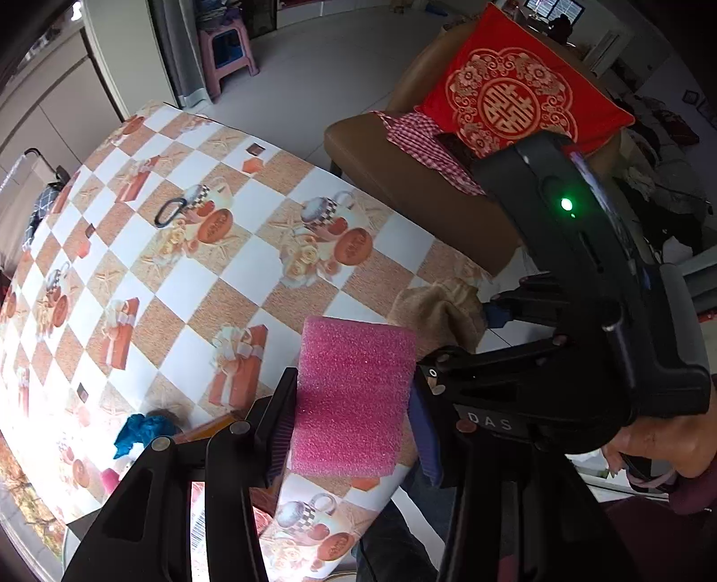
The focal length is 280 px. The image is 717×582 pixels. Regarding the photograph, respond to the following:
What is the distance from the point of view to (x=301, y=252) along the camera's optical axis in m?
0.310

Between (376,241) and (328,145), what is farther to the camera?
(328,145)

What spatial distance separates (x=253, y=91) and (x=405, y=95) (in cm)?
108.4

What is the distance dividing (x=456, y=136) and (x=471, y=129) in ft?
0.155

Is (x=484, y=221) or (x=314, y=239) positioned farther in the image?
(x=484, y=221)

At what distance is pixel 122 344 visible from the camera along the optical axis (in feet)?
0.820

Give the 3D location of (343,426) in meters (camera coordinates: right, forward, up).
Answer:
(-0.003, 0.101, -0.048)

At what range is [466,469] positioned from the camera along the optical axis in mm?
60

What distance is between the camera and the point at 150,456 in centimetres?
5.6

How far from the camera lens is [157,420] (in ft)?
0.725

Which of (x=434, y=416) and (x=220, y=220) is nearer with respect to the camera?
(x=434, y=416)

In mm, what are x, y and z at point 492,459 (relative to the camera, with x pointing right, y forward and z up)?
(39, 60, -43)

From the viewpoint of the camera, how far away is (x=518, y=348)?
0.348 ft

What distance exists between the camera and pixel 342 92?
1.159m

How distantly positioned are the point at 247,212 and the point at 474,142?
1.780ft

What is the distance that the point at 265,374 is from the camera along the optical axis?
27.3 centimetres

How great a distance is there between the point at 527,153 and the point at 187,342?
322 millimetres

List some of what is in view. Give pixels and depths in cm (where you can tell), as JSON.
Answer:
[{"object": "pink foam sponge", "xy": [353, 398], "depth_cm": 10.2}, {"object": "pink stool", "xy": [226, 53]}, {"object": "red cushion", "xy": [520, 98], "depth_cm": 36.8}, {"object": "sock", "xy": [437, 308], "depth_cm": 16.0}, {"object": "blue crumpled cloth", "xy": [141, 432], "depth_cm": 20.1}]
